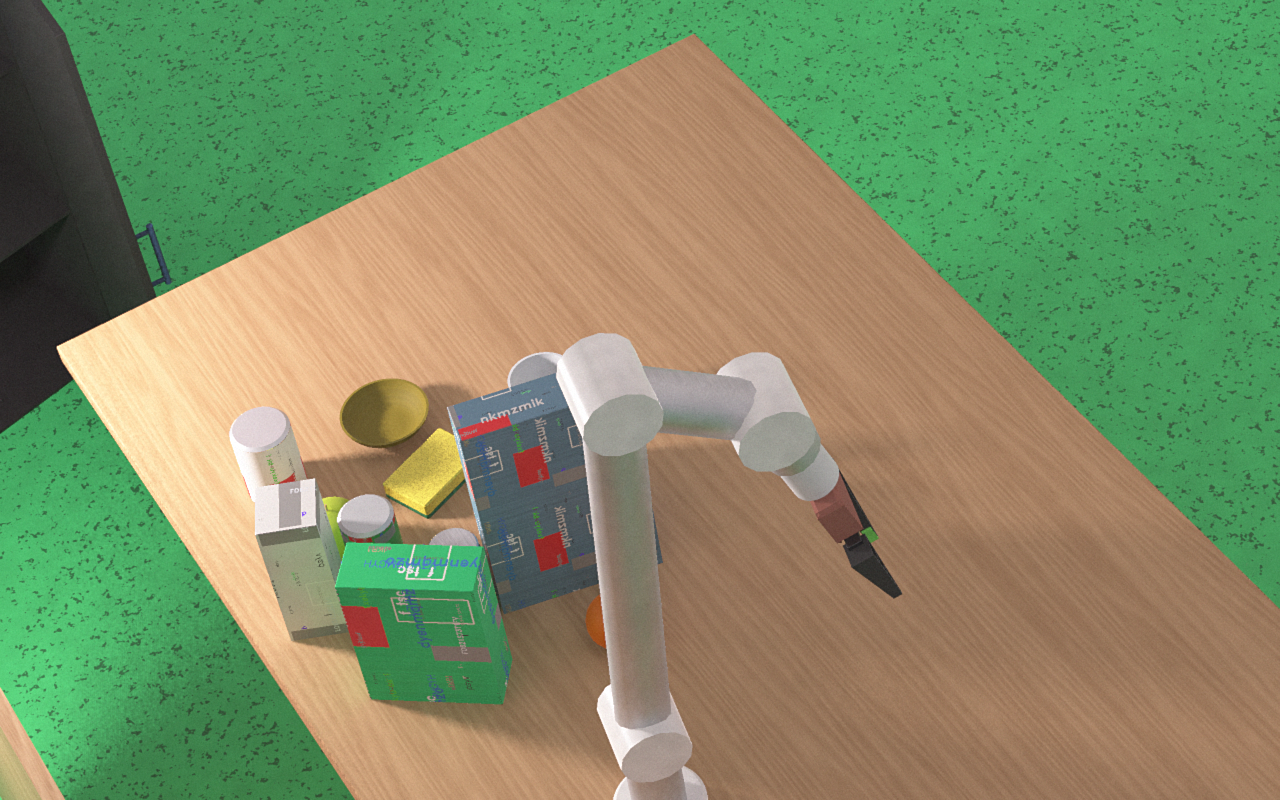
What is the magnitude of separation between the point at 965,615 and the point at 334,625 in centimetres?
73.0

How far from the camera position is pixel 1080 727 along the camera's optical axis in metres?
3.285

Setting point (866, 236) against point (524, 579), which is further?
point (866, 236)

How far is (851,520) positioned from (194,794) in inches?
71.47

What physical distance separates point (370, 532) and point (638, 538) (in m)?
0.629

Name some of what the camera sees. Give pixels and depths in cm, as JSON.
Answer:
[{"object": "can", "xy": [266, 448], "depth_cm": 357.5}]

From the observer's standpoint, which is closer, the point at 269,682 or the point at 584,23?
the point at 269,682

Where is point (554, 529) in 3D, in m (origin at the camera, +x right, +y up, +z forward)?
(-0.097, -0.147, 3.419)

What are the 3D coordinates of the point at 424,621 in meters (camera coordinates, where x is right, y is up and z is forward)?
(-0.237, -0.244, 3.309)

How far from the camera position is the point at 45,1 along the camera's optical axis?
5.829 m

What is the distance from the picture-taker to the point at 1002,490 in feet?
11.573

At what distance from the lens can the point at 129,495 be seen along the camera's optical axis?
491.4 cm

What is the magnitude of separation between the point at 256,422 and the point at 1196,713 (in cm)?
116.0

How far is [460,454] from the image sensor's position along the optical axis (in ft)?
10.963

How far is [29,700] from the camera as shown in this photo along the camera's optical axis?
4647 mm

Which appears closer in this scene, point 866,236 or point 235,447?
point 235,447

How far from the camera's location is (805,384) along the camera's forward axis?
3.682 m

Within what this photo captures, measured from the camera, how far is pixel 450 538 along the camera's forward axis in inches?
135.84
